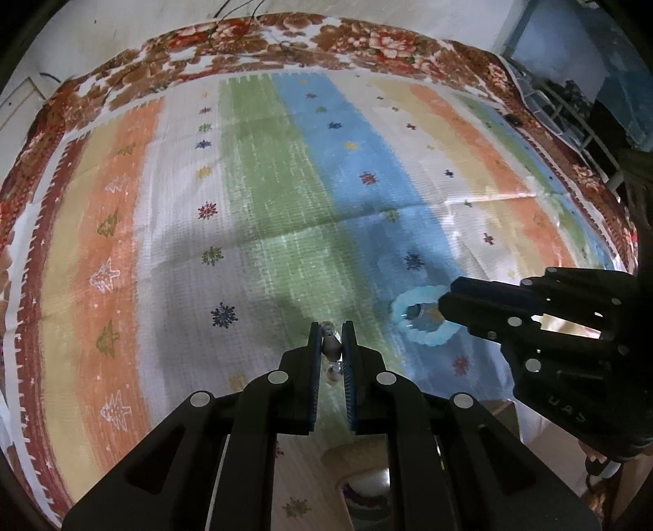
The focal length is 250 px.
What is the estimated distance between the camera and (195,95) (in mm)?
334

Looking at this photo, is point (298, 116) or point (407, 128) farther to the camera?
point (407, 128)

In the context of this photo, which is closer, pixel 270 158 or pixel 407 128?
pixel 270 158

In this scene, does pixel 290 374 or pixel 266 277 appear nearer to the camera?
pixel 290 374

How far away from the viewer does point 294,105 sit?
1.132 feet

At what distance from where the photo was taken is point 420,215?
0.917 ft

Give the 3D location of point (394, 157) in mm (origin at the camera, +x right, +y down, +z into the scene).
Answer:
(88, -157, 319)

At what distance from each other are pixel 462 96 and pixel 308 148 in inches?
24.64

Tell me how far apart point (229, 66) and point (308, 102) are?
0.900 feet

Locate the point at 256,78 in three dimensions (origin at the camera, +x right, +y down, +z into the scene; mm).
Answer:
(-151, -387, 381)

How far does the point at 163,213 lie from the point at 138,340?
0.449 ft

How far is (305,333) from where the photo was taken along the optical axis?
204 millimetres

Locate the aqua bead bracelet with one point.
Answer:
(423,323)

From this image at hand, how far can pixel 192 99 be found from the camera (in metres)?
0.328

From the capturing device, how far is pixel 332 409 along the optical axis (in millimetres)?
180

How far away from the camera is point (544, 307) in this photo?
0.098 meters

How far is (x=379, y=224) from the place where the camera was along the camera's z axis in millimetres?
263

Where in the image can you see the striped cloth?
[253,213]

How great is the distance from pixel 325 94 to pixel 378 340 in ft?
1.380
